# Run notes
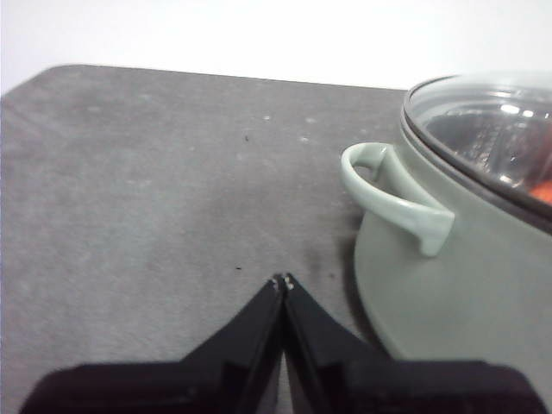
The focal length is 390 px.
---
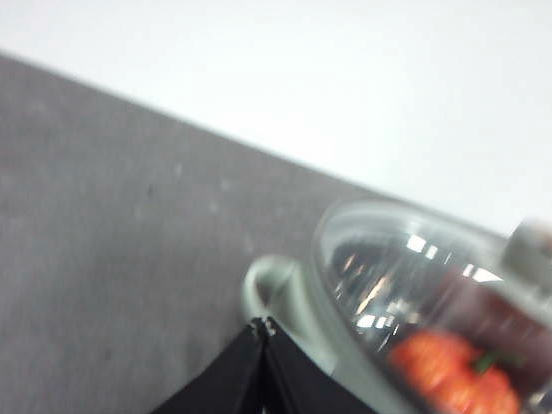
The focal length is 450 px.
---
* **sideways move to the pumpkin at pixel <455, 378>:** 4.8 inches right
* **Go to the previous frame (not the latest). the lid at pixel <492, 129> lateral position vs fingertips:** 6.4 inches right
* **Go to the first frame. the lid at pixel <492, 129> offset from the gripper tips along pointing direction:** 7.5 inches
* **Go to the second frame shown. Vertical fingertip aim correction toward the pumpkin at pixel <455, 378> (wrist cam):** Down
